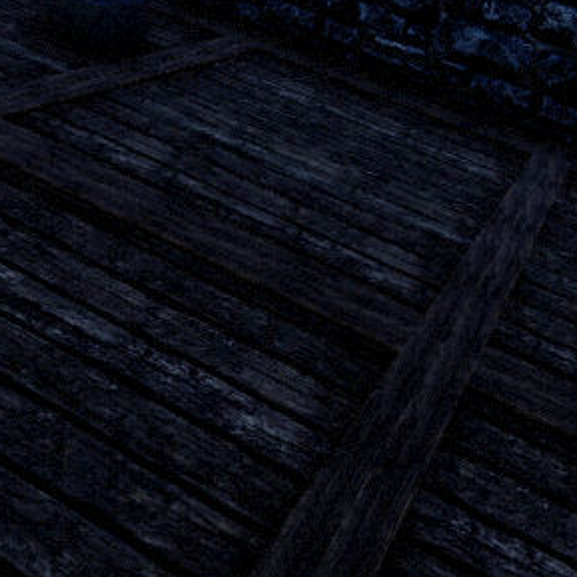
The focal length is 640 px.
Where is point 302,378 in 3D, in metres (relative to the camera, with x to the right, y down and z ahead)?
(0.07, 0.35, 2.56)

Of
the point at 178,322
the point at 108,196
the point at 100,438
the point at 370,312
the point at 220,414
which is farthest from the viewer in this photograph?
the point at 108,196

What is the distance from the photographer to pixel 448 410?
8.16ft

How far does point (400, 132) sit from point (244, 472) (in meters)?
3.41

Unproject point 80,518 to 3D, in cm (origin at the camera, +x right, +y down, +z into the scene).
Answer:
(-58, 65, 198)

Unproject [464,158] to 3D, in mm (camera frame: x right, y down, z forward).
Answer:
(1355, -998, 4683)

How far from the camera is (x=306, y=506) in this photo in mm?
2066

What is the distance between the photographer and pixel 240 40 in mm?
5875

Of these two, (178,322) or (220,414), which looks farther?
(178,322)

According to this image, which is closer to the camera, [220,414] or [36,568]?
[36,568]

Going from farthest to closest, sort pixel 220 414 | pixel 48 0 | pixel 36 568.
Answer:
pixel 48 0
pixel 220 414
pixel 36 568

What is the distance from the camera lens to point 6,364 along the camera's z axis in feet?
7.90

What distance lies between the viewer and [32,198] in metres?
3.27

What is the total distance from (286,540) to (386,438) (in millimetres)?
549

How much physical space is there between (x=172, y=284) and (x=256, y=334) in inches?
18.2

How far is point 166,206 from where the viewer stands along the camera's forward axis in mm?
3350

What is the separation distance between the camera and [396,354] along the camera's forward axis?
2748mm

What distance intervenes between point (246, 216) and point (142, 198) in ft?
1.74

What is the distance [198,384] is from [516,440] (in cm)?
124

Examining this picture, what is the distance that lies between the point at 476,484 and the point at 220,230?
1.72 meters

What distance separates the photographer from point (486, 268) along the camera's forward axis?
3388 mm

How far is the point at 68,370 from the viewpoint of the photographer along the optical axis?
7.95 feet

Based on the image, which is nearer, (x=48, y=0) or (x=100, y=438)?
(x=100, y=438)
